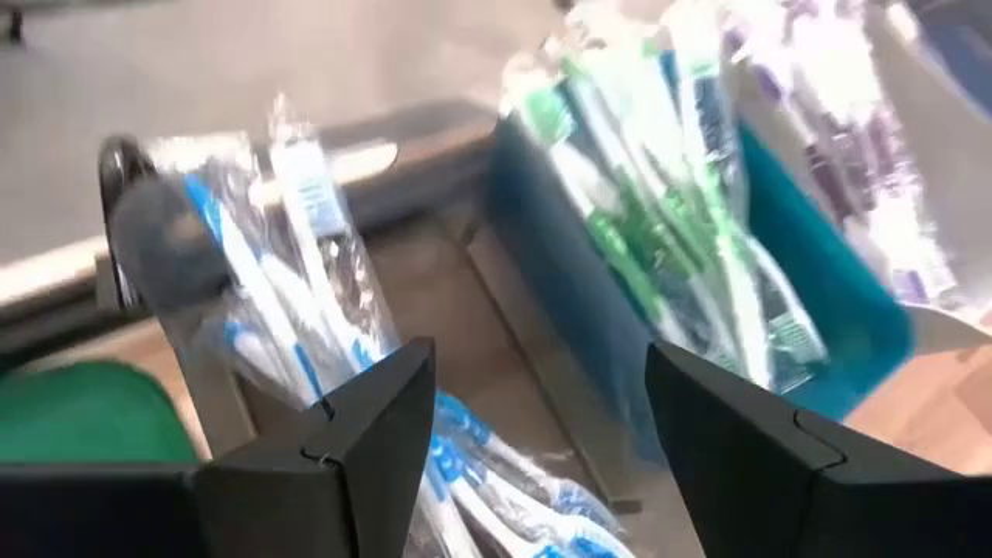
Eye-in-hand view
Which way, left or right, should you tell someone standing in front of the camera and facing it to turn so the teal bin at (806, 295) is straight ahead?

left

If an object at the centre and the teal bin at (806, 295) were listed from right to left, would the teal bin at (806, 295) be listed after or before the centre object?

before

